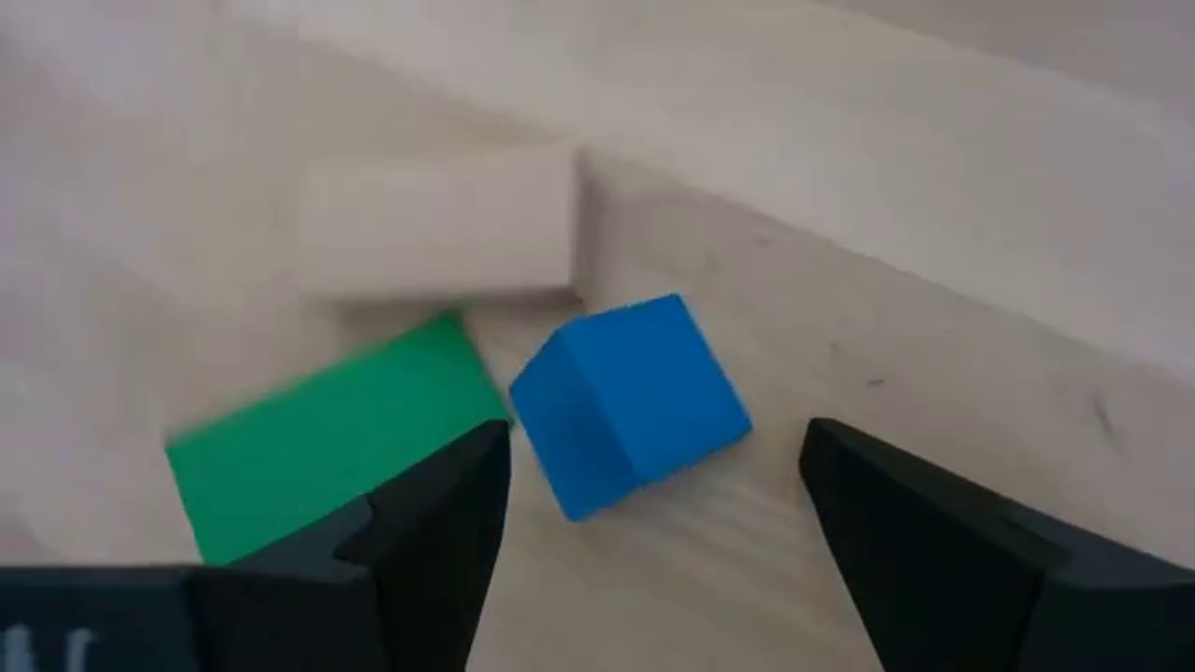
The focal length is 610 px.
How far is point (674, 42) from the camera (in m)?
0.125
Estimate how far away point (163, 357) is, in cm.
13.8
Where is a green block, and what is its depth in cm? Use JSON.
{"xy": [275, 463], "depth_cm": 11.0}
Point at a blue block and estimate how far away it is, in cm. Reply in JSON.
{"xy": [628, 407], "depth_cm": 10.0}
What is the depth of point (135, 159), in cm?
14.9
